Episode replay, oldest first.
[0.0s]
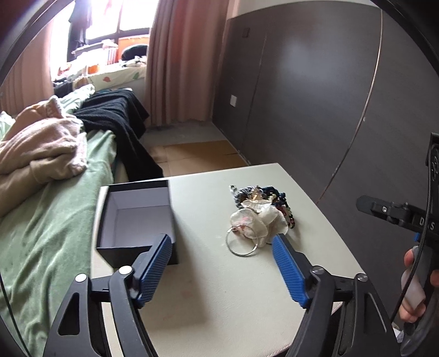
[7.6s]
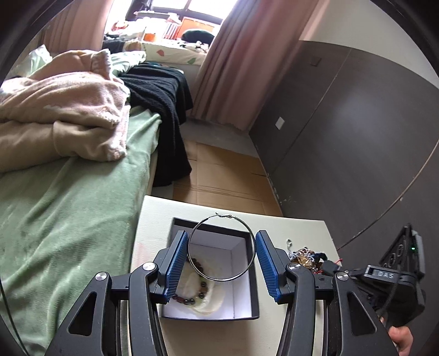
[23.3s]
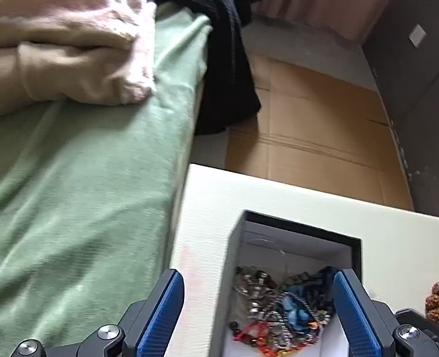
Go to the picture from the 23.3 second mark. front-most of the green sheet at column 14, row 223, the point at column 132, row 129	the green sheet at column 14, row 223
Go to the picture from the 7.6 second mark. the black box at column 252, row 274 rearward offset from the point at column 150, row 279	0.11 m
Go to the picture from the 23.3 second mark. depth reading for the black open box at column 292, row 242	0.24 m
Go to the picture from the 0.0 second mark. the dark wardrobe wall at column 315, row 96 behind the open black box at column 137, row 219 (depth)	0.33 m
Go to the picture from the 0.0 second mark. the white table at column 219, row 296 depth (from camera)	0.19 m
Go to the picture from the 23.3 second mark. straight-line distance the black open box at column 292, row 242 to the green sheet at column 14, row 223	0.26 m
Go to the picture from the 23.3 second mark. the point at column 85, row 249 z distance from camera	0.24 m
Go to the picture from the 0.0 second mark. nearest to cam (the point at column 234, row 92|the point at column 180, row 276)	the point at column 180, row 276
